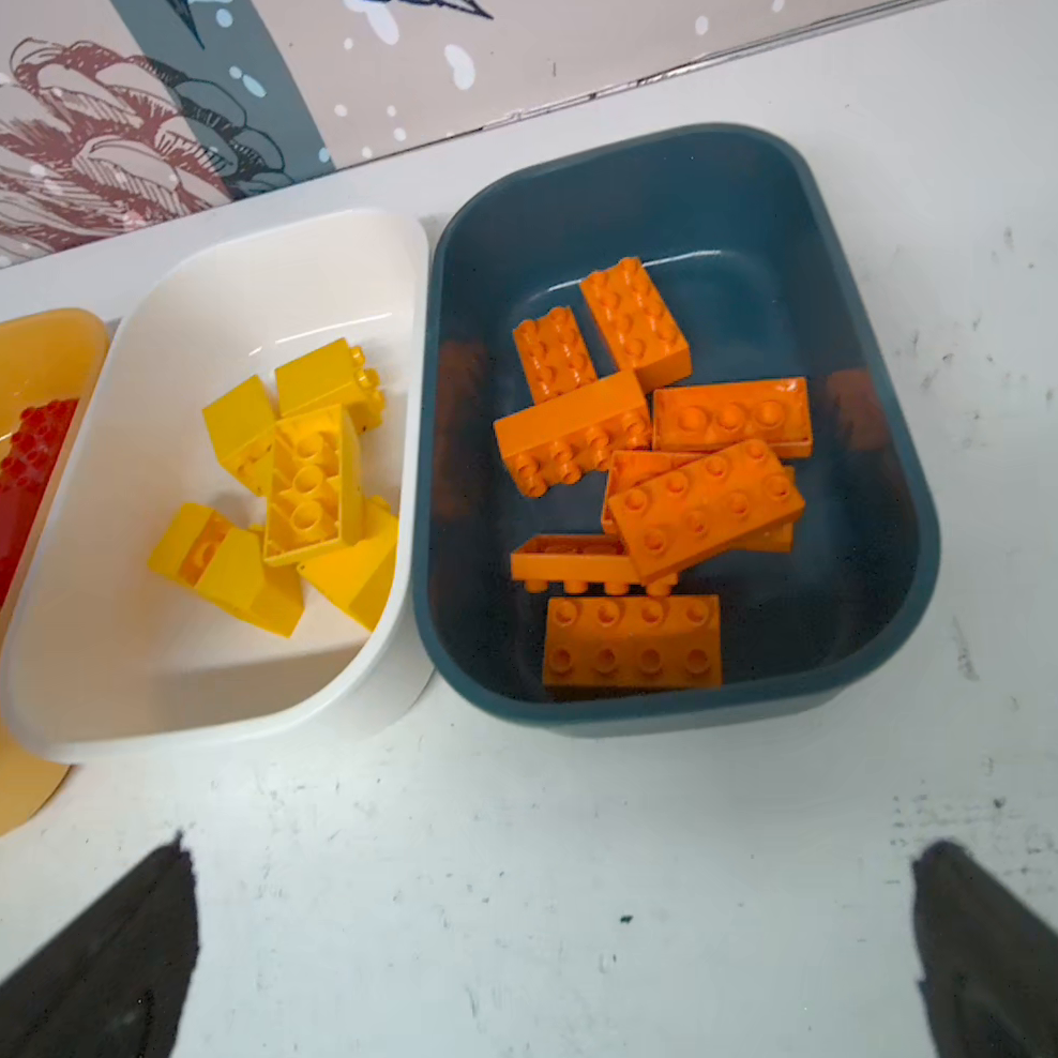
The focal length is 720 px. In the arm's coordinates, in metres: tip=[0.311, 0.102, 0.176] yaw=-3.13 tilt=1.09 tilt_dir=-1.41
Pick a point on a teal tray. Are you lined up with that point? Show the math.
Teal tray: at (897, 458)
Where the gripper would land if lowered straight down: (692, 959)
Offset right in the picture ≈ 0.081 m
Offset up in the picture ≈ 0.119 m
Picture right, in the arm's axes = (cos(yaw), sin(yaw)) = (cos(-3.13), sin(-3.13)) = (-1.000, -0.012)
Picture up, in the arm's axes = (-sin(yaw), cos(yaw)) = (0.012, -1.000)
Move = offset right * picture right + offset up * picture up = 0.081 * (-1.000, -0.012) + 0.119 * (0.012, -1.000) = (-0.080, -0.120) m
New position = tip + move = (0.311, 0.102) + (-0.080, -0.120) = (0.231, -0.018) m
Distance to move = sqrt((-0.080)^2 + (-0.120)^2) = 0.144 m
Lined up (within 0.02 m)? 0.144 >= 0.02, so no
